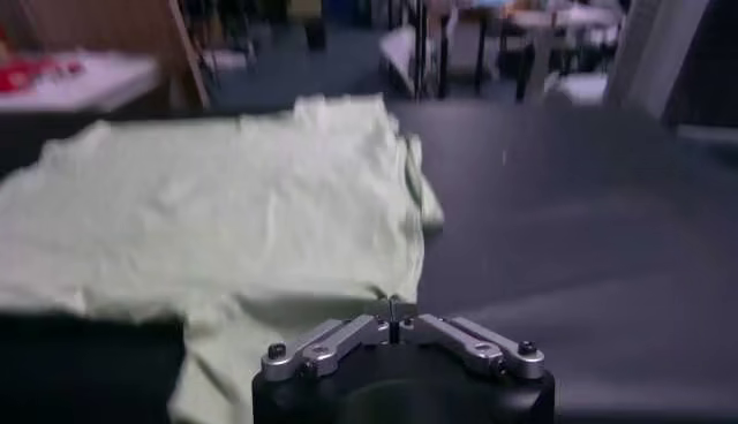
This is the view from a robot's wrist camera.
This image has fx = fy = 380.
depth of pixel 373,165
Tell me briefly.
The range from the camera to pixel 373,165 is 49.8 cm.
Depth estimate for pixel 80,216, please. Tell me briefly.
Pixel 80,216 sits 44.3 cm from the camera.
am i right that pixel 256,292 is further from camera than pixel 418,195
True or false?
False.
